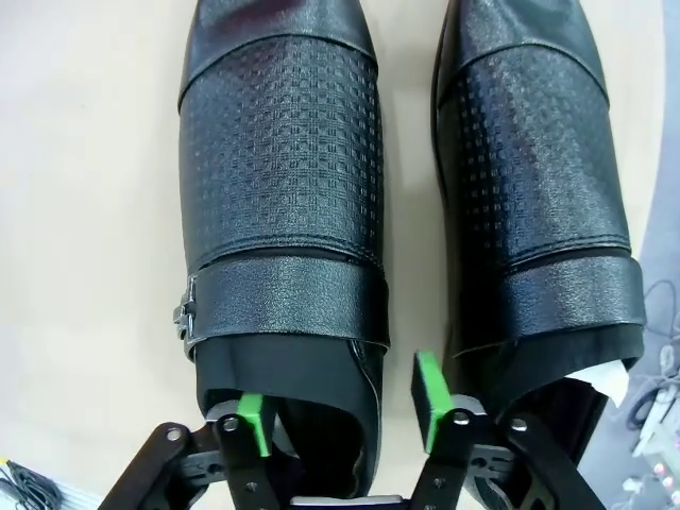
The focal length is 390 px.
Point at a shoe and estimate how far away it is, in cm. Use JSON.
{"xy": [284, 302], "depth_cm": 10.7}
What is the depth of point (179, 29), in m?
0.15
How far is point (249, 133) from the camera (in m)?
0.12
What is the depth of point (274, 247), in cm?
11.1
